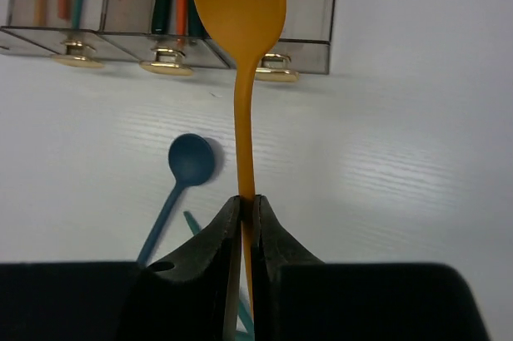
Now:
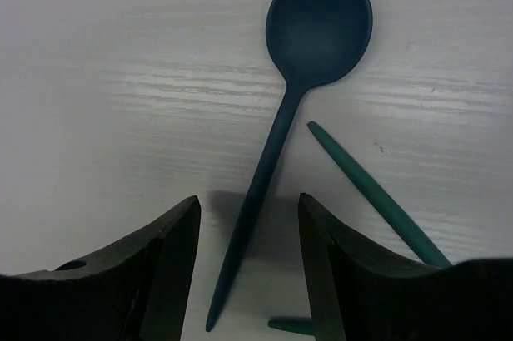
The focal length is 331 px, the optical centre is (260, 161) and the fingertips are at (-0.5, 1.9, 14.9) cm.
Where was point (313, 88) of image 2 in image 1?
[188, 186]
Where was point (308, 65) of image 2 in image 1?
[186, 175]
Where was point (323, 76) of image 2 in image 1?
[193, 182]
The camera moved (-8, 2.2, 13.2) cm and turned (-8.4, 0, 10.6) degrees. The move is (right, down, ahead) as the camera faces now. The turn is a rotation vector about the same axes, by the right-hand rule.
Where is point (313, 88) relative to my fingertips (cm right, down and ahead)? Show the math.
In image 1: (188, 186)
Lens distortion: small
Without the rotation = (188, 186) rotated by (8.4, 0, -10.6) degrees = (190, 150)
Shift in x = 190 - 313 = -123 px
Pixels from centre = 190 - 260 = -70 px
Depth = (focal length * move right - pixels from centre * move ahead) / shift = (331 * (-8) - (-70) * 13.2) / (-123) = (-2648 - (-924)) / (-123) = -1724 / (-123) = 14.0 cm
Right of the camera = (x - centre x) * depth / focal length = (313 - 260) * 14.0 / 331 = 2.2 cm
Down from the camera = (y - centre y) * depth / focal length = (88 - 161) * 14.0 / 331 = -3.1 cm
Offset = (right, down, depth) - fingertips = (2.2, -3.1, 14.0) - (-0.5, 1.9, 14.9) = (2.7, -5.0, -0.9) cm
Between the fingers? no
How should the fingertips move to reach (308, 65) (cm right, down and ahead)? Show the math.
In image 1: (186, 175)
Lens distortion: small
Without the rotation = (186, 175) rotated by (8.4, 0, -10.6) degrees = (185, 140)
Shift in x = 185 - 308 = -123 px
Pixels from centre = 185 - 260 = -75 px
Depth = (focal length * move right - pixels from centre * move ahead) / shift = (331 * (-8) - (-75) * 13.2) / (-123) = (-2648 - (-990)) / (-123) = -1658 / (-123) = 13.5 cm
Right of the camera = (x - centre x) * depth / focal length = (308 - 260) * 13.5 / 331 = 2.0 cm
Down from the camera = (y - centre y) * depth / focal length = (65 - 161) * 13.5 / 331 = -3.9 cm
Offset = (right, down, depth) - fingertips = (2.0, -3.9, 13.5) - (-0.5, 1.9, 14.9) = (2.5, -5.8, -1.4) cm
Between the fingers? no
